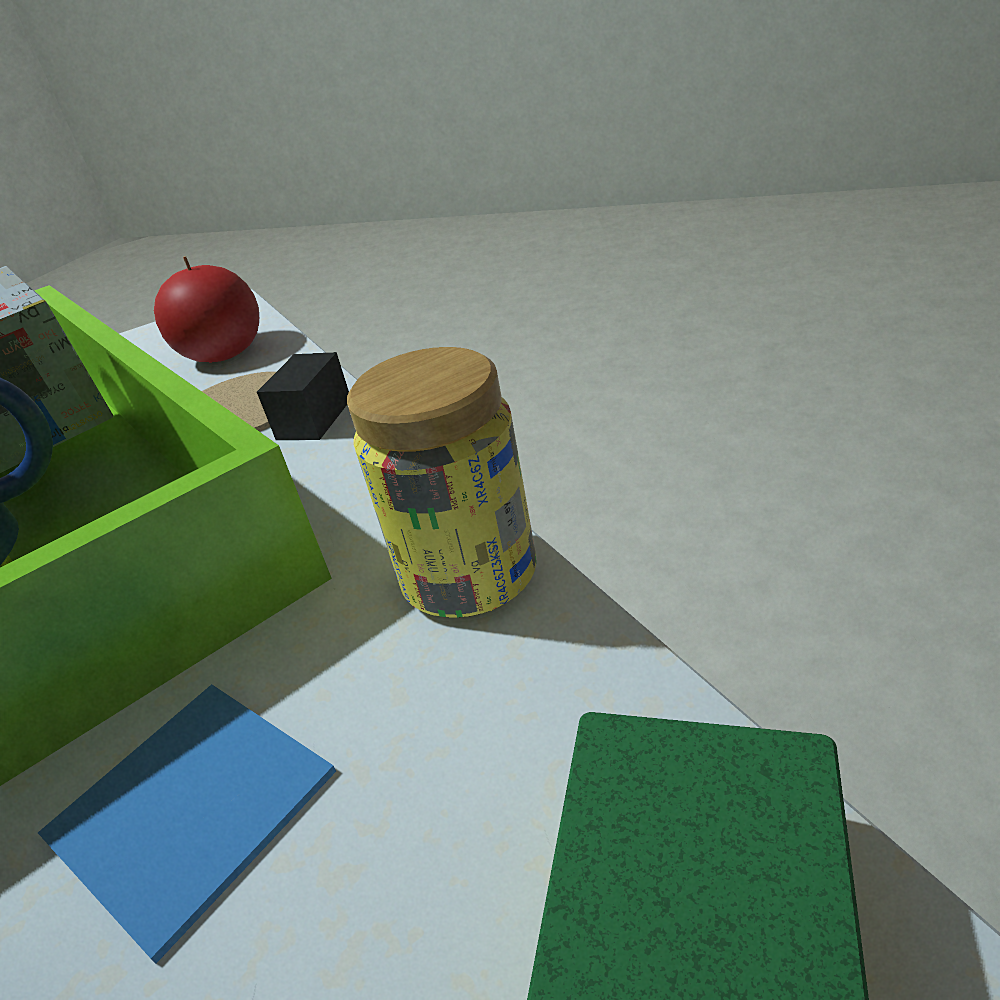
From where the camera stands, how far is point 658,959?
0.164m

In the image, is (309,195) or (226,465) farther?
(309,195)

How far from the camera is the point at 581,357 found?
7.025 feet

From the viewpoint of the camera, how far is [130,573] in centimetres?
28.6

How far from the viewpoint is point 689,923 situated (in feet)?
0.555

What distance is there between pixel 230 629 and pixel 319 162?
3.820 metres

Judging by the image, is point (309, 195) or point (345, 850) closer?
point (345, 850)

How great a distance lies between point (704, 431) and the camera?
68.09 inches

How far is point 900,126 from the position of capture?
108.66 inches

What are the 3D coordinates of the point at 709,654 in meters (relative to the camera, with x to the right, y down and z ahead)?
(0.340, 0.251, 1.204)

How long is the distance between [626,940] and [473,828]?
7.9 centimetres

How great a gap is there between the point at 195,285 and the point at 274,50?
11.526 feet

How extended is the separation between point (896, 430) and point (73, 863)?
1.714m

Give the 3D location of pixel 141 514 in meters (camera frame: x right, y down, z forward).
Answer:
(-0.136, 0.005, 0.281)

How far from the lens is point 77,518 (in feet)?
1.403

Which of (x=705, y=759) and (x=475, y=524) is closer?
(x=705, y=759)

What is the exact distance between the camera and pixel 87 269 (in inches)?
153.72
